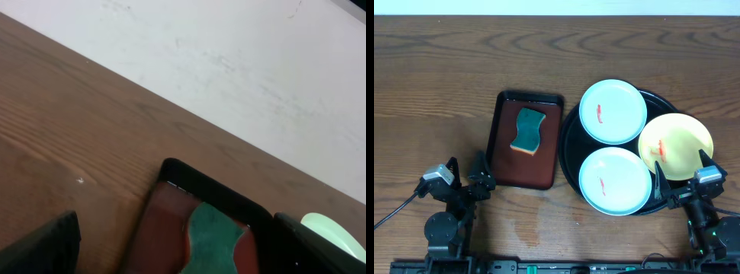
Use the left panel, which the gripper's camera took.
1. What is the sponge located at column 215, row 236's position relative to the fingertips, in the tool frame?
Right by 48mm; down by 162mm; forward by 141mm
